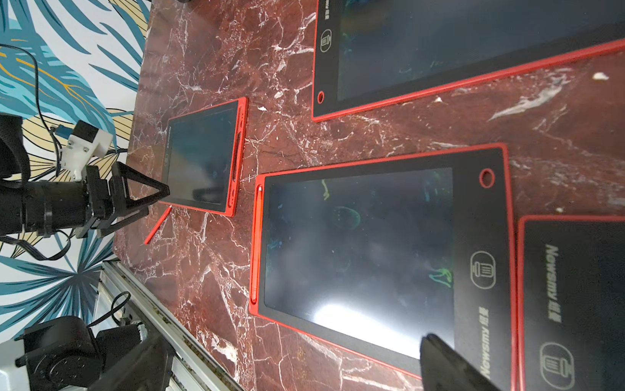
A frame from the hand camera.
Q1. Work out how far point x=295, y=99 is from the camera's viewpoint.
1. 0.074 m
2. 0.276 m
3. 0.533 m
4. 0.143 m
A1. 2. 0.276 m

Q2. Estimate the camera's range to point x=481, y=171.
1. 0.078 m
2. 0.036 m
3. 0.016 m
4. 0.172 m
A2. 4. 0.172 m

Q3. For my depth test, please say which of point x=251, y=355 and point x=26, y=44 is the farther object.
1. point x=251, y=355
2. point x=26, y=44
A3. 2. point x=26, y=44

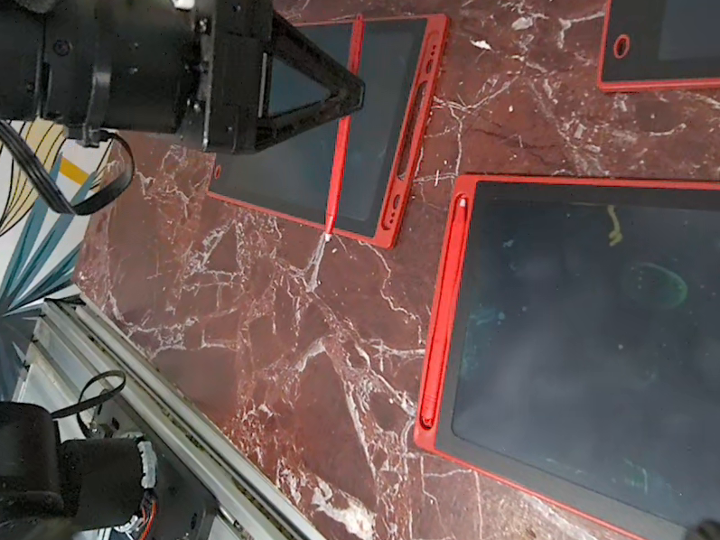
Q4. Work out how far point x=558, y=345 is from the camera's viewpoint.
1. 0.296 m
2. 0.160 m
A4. 1. 0.296 m

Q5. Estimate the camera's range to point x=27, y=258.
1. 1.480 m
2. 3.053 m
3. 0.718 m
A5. 3. 0.718 m

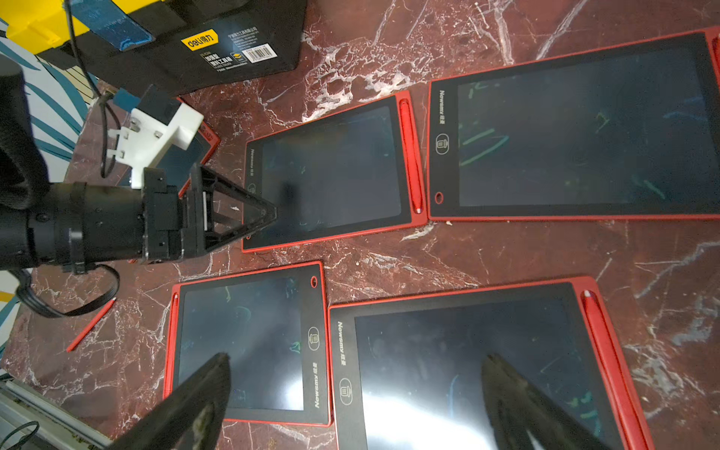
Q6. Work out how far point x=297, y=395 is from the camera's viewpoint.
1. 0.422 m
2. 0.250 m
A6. 2. 0.250 m

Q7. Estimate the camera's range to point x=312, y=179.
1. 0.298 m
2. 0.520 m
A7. 1. 0.298 m

